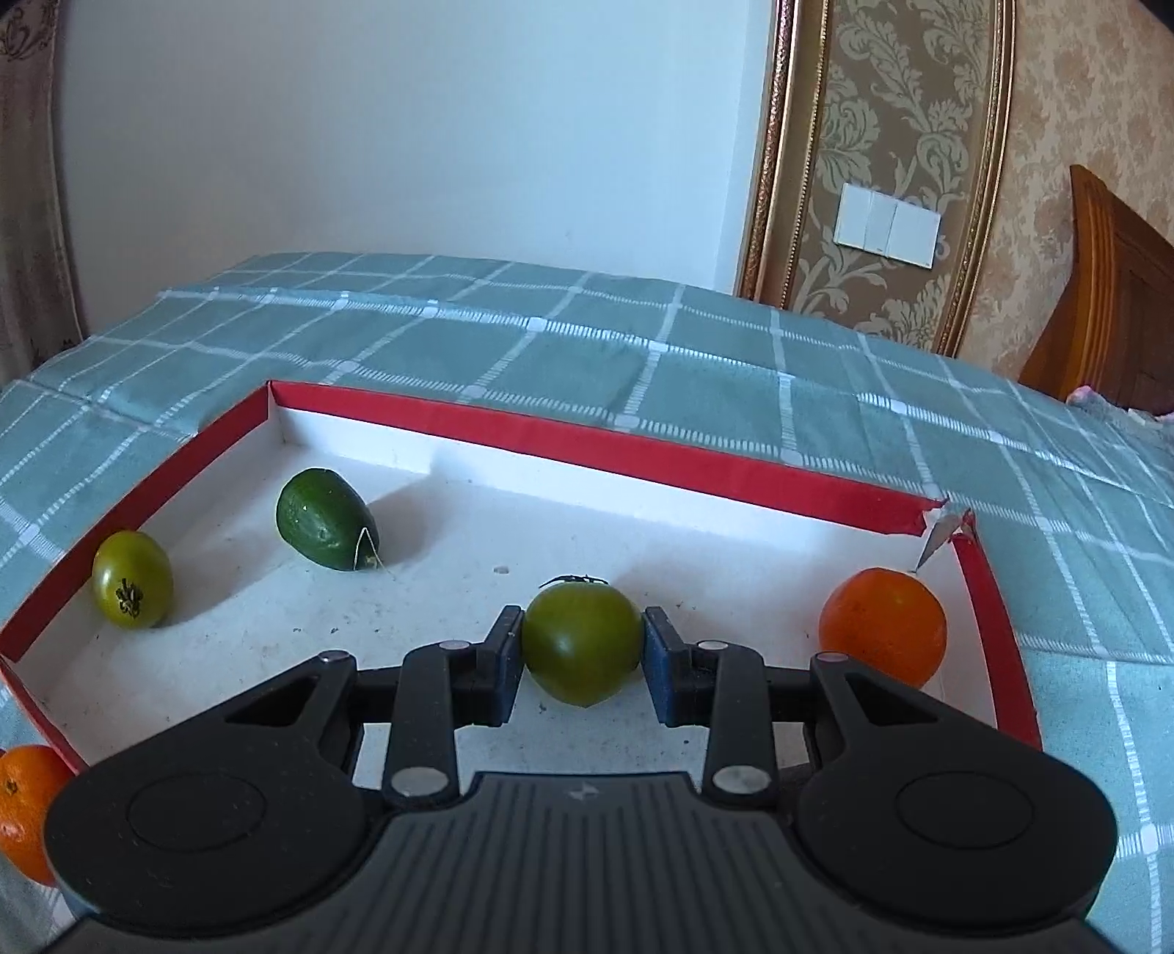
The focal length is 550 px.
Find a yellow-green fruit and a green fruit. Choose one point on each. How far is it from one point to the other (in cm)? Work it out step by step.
Yellow-green fruit: at (132, 581), depth ≈ 13.6 cm
Green fruit: at (580, 630), depth ≈ 12.8 cm
Gap in the image plane ≈ 15.0 cm
Depth gap = 13.6 - 12.8 = 0.8 cm
Total distance = √(gap in the image plane² + depth gap²) = √(15.0² + 0.8²) = 15.0 cm
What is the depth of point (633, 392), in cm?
32.3
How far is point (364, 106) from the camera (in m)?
0.602
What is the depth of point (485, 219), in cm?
71.7
